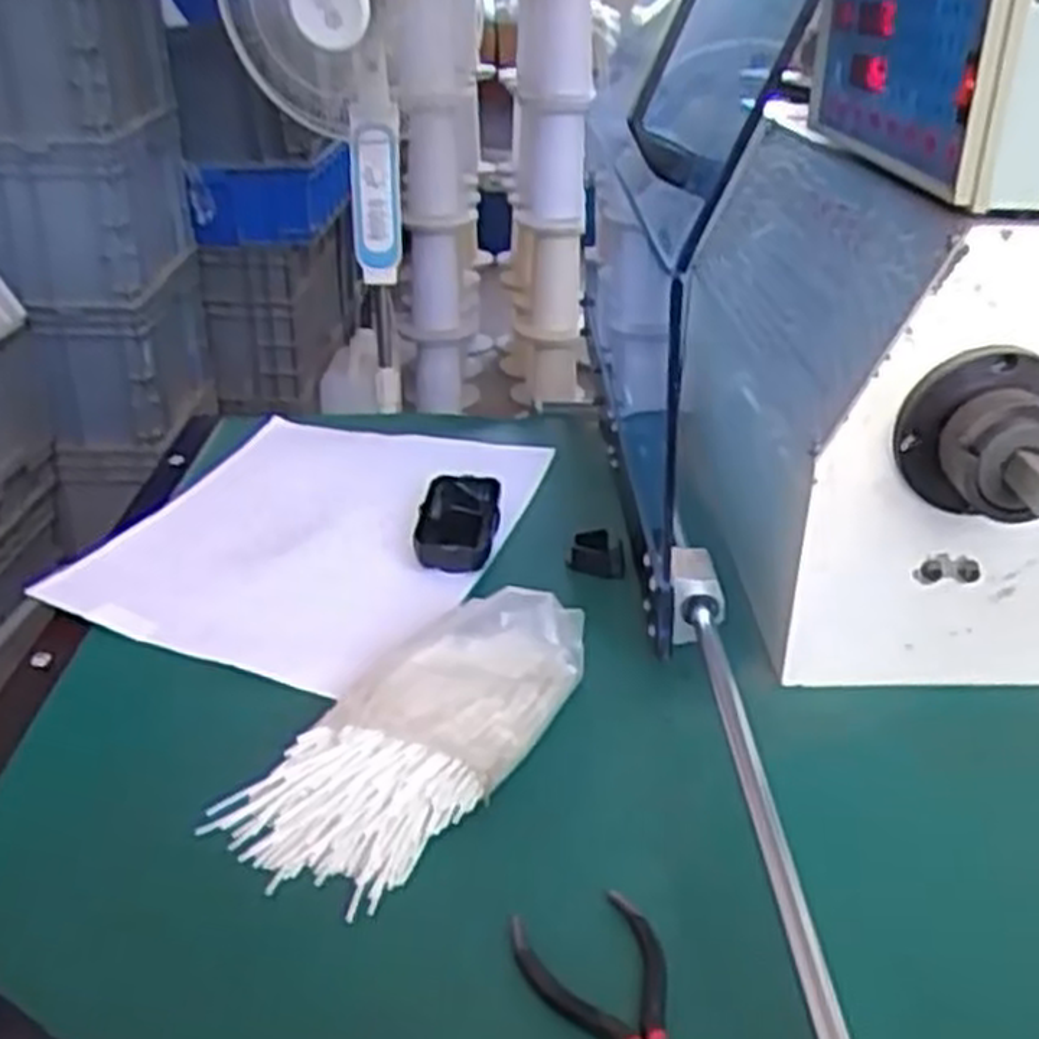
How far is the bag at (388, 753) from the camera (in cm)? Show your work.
Edges: (266, 889), (583, 614)
Actual size ≈ 21.3 cm
Size in pixels = √((583 − 266)² + (889 − 614)²) = 420 px
Focal length ≈ 1070 px
Distance = focal length × actual size / size in pixels = 1070 × 21.3 / 420 = 54.3 cm
